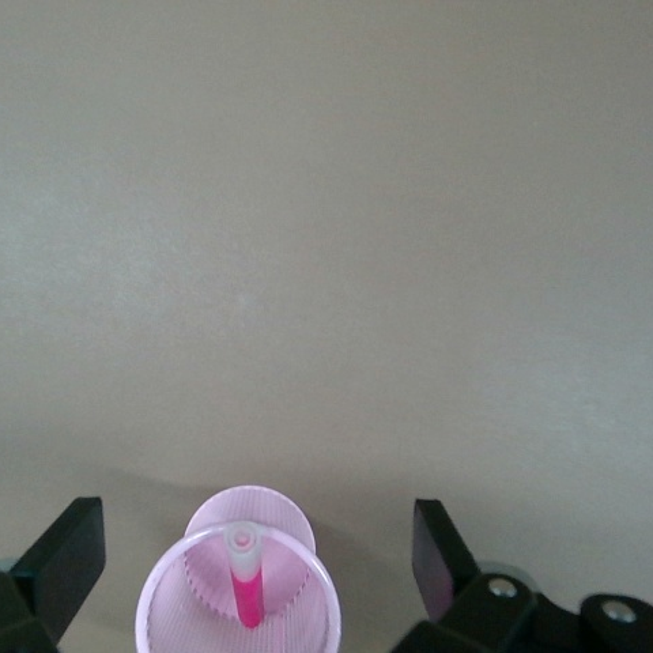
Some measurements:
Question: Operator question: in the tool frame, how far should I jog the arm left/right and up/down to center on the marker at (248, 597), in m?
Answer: left 0.011 meters, then down 0.076 meters

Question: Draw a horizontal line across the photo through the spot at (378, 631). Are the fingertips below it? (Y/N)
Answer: N

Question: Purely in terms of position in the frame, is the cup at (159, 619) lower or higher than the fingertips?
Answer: lower

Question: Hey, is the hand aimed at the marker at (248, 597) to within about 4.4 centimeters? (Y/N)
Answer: N

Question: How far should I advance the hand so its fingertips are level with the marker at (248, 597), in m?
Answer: 0.087 meters

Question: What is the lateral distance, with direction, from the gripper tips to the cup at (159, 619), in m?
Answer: left 0.053 meters

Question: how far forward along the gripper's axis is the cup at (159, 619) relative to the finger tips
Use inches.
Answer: 3.2 inches

